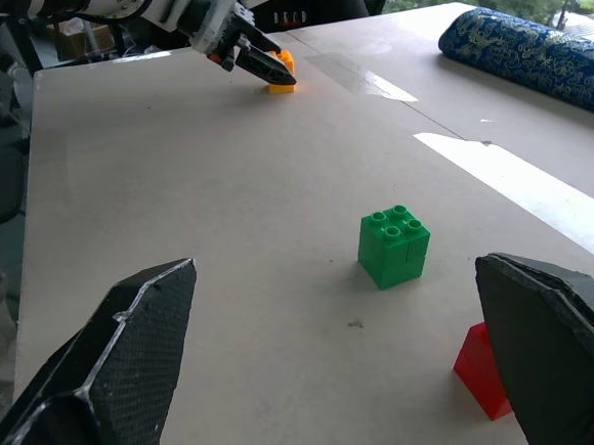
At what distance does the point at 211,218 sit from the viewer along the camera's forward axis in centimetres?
30.9

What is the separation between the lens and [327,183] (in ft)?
1.10

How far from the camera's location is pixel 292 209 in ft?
1.02

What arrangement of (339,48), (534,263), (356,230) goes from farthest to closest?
(339,48)
(356,230)
(534,263)

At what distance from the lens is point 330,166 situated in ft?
1.17

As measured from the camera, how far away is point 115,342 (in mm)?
63

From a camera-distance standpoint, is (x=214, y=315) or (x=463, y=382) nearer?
(x=463, y=382)

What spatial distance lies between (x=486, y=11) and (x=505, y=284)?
22.64 inches

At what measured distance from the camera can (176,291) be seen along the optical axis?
89 millimetres

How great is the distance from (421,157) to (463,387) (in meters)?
0.22

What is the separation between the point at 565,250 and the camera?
0.27 meters

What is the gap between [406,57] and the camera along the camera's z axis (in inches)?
22.30

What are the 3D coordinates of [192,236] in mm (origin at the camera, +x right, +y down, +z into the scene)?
(-76, 11, 294)

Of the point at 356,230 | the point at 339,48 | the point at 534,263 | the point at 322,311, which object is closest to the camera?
the point at 534,263

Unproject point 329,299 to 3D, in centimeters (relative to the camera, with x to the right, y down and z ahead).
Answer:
(2.0, 4.7, 24.3)

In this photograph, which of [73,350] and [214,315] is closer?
[73,350]

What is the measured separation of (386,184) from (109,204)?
22.9 centimetres

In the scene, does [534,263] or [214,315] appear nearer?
[534,263]

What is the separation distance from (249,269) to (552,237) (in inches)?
8.35

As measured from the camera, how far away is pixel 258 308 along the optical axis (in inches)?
9.43

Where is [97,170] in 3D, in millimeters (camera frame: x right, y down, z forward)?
(-184, -48, 371)

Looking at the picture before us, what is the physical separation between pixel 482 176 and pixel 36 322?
0.34m

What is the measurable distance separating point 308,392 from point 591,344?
15.8 centimetres
